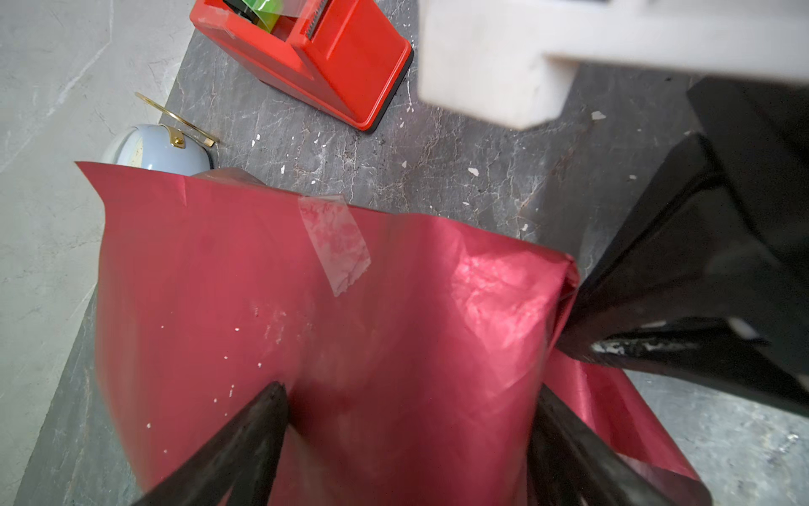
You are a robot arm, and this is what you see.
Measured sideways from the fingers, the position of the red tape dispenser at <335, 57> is 3.5 centimeters left.
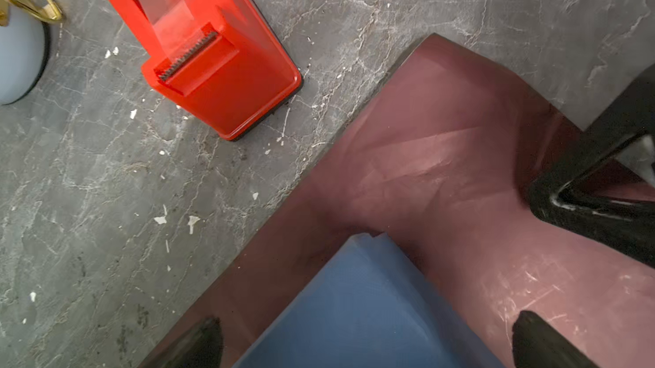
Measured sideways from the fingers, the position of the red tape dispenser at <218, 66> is 6.8 centimeters left.
